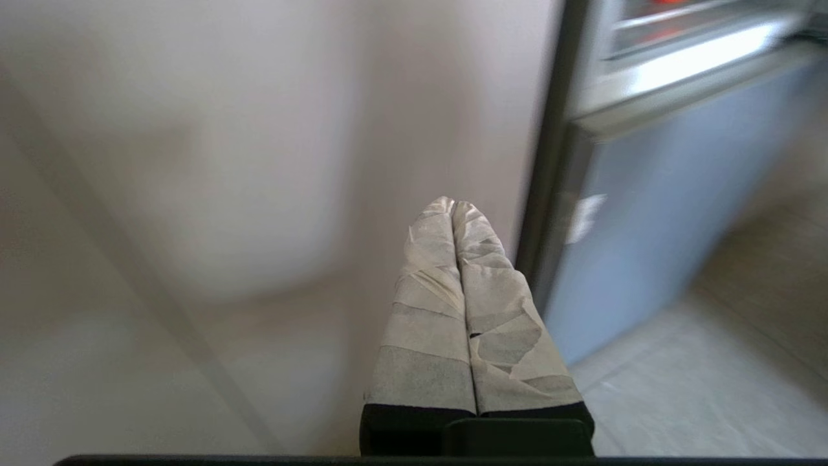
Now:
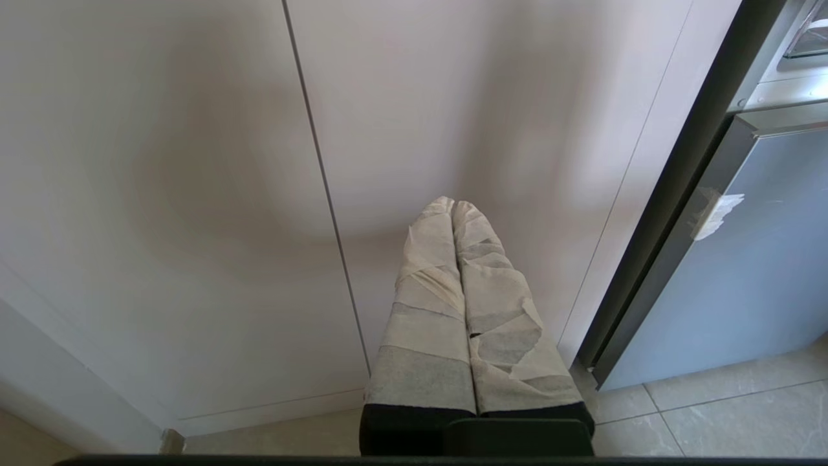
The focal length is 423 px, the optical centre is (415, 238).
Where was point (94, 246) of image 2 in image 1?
out of view
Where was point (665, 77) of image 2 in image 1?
[499, 97]
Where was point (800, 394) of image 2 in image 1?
[682, 339]
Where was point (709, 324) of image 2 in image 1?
[599, 307]
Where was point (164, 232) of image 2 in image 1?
out of view
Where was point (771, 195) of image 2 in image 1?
[621, 189]
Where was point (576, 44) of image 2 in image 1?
[397, 83]
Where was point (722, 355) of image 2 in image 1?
[616, 326]
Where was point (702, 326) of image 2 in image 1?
[593, 311]
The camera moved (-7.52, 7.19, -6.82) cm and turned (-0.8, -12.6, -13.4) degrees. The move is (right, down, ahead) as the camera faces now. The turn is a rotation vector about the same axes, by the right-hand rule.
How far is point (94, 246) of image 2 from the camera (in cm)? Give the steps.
Same point in image 1: out of view, so can't triangulate
Estimated depth ≈ 55.4 cm
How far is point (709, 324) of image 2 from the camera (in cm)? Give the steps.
Same point in image 1: (599, 307)
Lens distortion: small
Without the rotation = (599, 307) rotated by (0.8, 12.6, 13.4) degrees = (697, 367)
Disparity in y = 367 − 324 = 43 px
Pixels from centre = 367 − 238 = 129 px
Depth = (focal length × move down − pixels from centre × move ahead) / disparity = (423 × 7.19 − 129 × (-6.82)) / 43 = (3041.37 − (-879.78)) / 43 = 3921.15 / 43 = 91.2 cm
